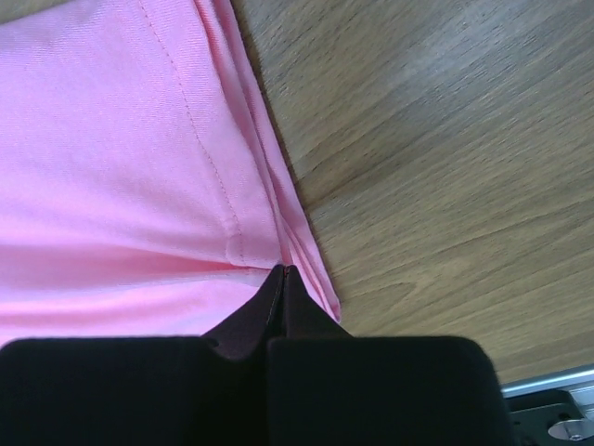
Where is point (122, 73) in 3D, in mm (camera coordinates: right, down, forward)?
(-66, -56, 135)

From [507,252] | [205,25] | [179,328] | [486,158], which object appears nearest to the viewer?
[205,25]

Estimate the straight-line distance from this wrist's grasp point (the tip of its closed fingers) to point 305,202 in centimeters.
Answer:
3.4

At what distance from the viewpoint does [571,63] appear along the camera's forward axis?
0.12 metres

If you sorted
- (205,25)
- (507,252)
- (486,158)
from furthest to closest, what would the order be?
1. (507,252)
2. (486,158)
3. (205,25)

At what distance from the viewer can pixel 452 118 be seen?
13.3 cm

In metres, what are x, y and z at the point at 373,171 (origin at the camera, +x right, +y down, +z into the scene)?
(0.030, -0.022, 0.150)

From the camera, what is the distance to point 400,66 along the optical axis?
0.406ft

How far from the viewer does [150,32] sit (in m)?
0.12

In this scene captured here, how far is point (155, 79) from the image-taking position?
13.5cm

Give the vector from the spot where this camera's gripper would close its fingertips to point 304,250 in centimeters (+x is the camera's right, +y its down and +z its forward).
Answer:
(0.9, -0.7, 2.9)

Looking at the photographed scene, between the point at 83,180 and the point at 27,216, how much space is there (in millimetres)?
44

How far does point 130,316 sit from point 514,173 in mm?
216

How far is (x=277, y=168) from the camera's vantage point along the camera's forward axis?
15.2cm

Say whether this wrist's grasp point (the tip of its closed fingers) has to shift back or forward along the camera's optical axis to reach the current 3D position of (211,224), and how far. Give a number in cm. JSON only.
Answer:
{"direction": "forward", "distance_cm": 2.0}

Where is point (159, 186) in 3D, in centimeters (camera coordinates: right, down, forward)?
(-6.2, -1.7, 15.9)

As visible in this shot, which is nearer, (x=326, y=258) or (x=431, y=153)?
(x=431, y=153)

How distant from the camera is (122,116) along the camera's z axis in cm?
14.4

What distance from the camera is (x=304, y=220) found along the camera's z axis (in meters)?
0.17

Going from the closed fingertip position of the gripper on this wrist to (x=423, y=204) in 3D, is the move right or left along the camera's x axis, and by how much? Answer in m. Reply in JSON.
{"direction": "right", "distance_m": 0.060}

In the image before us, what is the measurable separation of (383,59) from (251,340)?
0.10m

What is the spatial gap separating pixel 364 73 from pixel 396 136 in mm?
27

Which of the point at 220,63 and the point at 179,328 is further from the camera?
the point at 179,328

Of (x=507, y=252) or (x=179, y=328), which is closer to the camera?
(x=507, y=252)

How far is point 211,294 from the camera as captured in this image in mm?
199

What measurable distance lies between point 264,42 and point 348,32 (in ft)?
0.09
